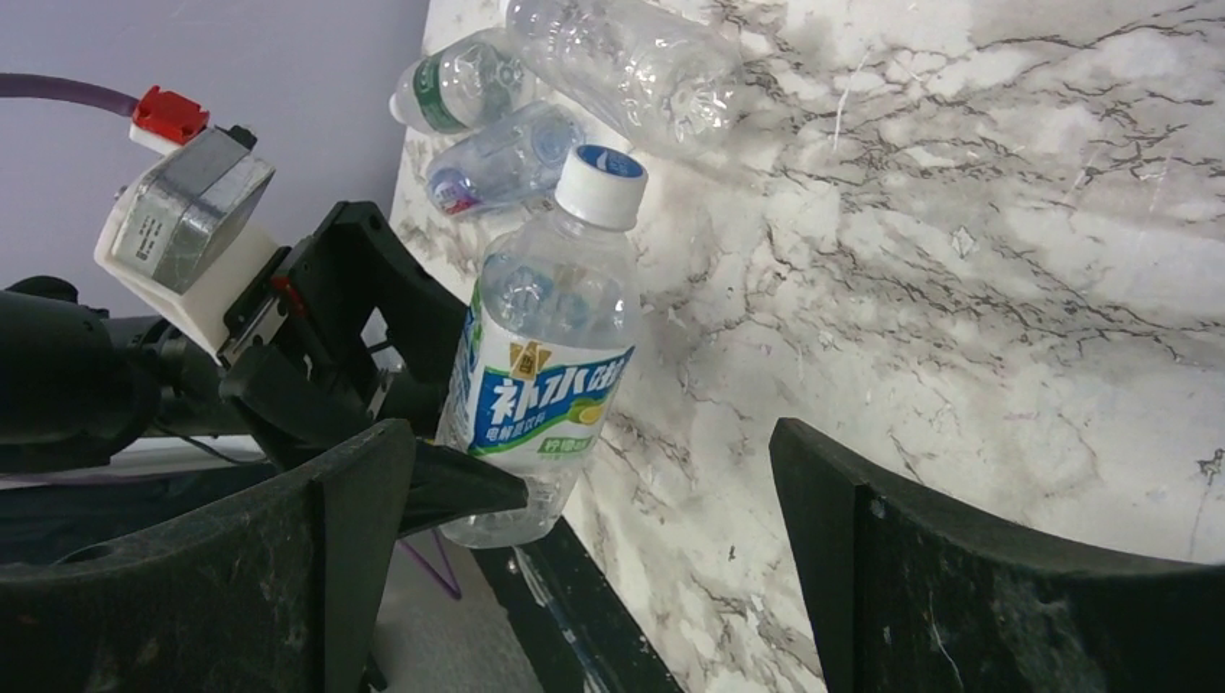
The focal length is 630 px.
Prompt: Imagine walking toward the camera from a point far beyond both objects along its line of sight. Which would you reach first, the white cap located at [601, 186] or the labelled bottle located at [499, 169]?
Response: the labelled bottle

Prompt: Shooting from very close at one fixed distance, which of the white cap located at [601, 186] or the labelled bottle located at [499, 169] would need more photos stitched together to cover all of it?
Response: the labelled bottle

Prompt: True or false: the labelled bottle located at [499, 169] is not smaller than the white cap located at [601, 186] in real life?
Response: true

